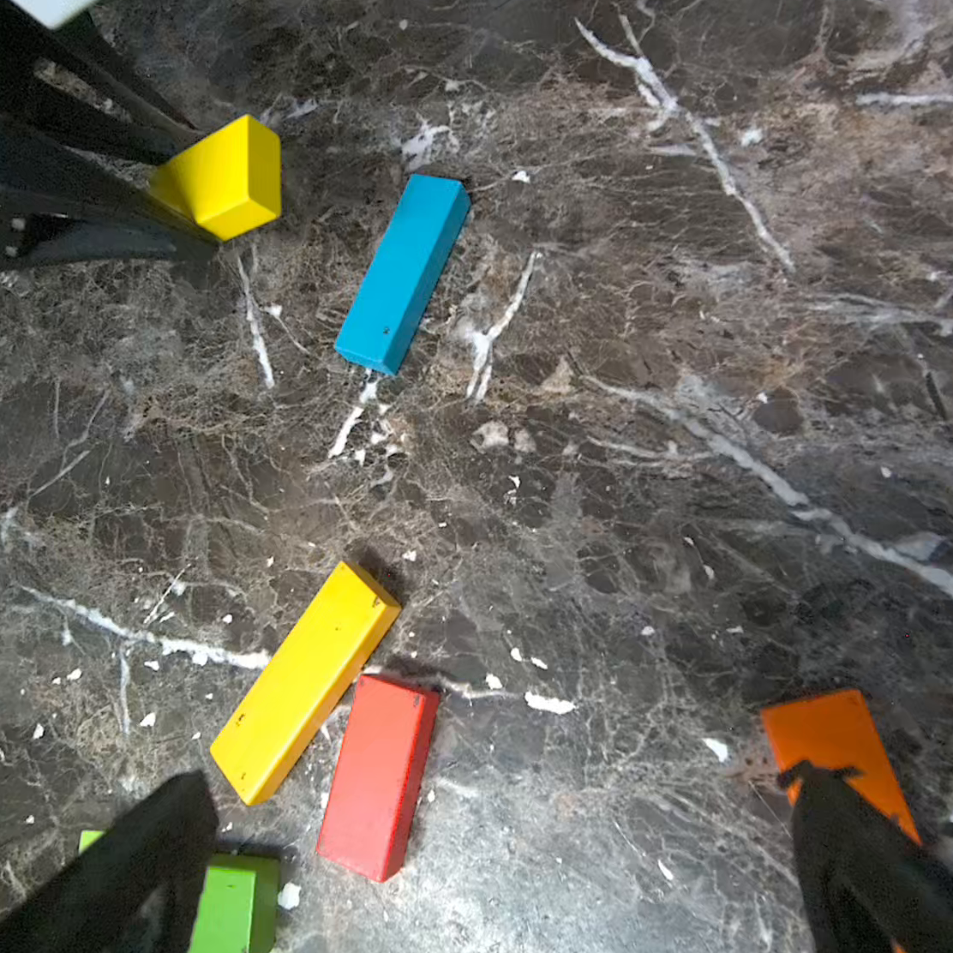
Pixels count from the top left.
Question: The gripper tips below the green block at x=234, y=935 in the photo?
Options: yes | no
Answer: no

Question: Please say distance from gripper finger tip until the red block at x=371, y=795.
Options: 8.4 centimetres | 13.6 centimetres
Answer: 13.6 centimetres

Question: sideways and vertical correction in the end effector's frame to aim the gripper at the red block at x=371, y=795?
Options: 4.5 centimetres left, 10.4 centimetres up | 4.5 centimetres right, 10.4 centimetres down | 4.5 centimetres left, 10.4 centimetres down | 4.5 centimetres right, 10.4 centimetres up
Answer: 4.5 centimetres left, 10.4 centimetres down

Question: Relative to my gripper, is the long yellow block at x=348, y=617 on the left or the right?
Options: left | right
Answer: left

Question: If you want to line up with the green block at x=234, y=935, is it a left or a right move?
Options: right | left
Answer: left

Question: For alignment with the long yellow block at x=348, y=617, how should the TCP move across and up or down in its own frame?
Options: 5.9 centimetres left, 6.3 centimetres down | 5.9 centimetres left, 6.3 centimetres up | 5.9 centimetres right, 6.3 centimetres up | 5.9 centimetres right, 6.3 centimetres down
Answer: 5.9 centimetres left, 6.3 centimetres down

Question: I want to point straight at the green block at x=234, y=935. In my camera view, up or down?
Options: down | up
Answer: down

